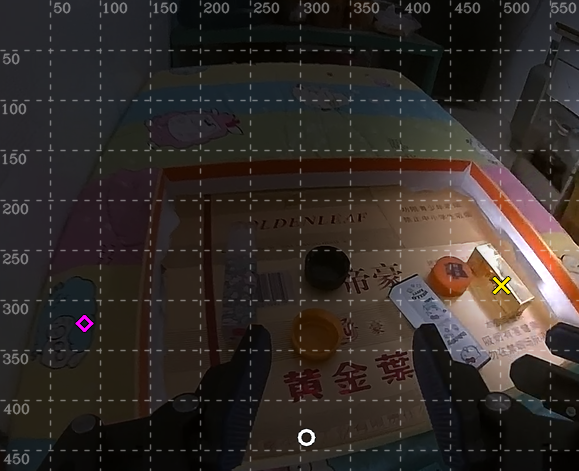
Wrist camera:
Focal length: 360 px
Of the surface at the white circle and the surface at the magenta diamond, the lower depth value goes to the surface at the white circle.
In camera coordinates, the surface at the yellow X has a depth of 230 millimetres.
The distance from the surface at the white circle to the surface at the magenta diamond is 158 millimetres.
